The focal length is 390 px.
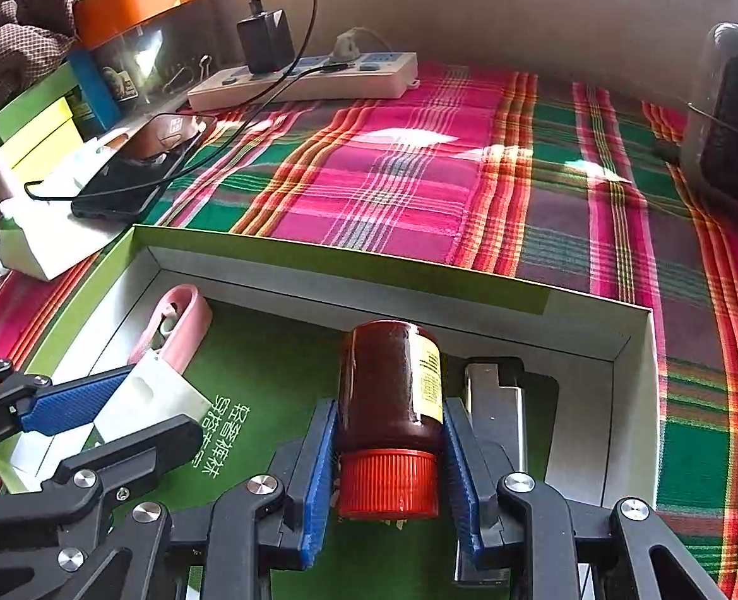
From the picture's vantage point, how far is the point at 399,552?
104mm

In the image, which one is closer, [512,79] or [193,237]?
[193,237]

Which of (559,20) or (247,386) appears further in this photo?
(559,20)

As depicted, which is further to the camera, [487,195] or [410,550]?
[487,195]

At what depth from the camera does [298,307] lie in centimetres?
16.7

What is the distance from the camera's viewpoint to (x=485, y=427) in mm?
115

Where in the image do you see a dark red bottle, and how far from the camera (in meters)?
(388, 388), 0.106 meters

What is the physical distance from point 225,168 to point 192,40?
0.385m

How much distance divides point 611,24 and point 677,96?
0.107 m

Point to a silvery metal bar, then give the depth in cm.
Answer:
(499, 413), 11.7 cm

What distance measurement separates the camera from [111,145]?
15.71 inches

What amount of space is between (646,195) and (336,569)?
0.262 meters

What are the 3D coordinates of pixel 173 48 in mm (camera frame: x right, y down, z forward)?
(-291, -372, 431)

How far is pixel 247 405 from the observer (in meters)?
0.144

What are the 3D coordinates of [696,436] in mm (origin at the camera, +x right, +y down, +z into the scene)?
(129, 53, 106)

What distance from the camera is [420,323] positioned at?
15.2cm

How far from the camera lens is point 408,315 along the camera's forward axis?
0.494 ft

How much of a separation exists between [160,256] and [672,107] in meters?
0.490

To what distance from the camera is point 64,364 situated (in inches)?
5.83
